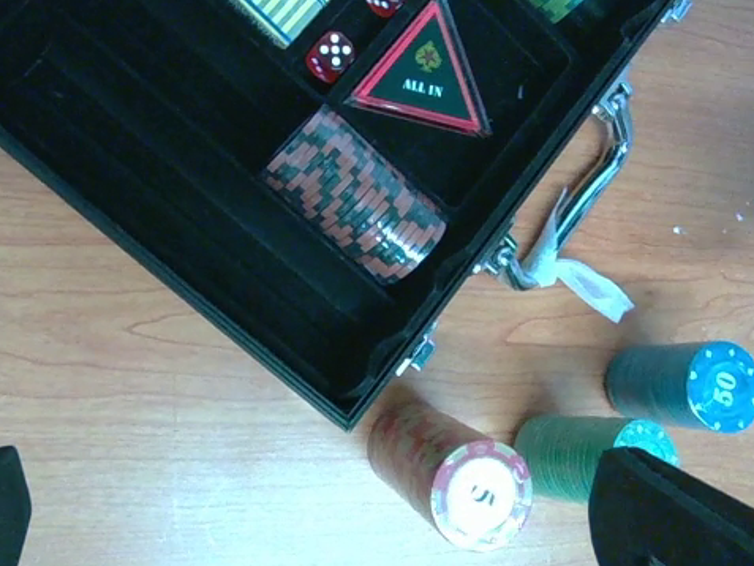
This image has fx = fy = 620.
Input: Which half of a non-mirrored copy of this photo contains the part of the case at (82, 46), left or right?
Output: Left.
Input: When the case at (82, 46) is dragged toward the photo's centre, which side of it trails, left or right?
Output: Left.
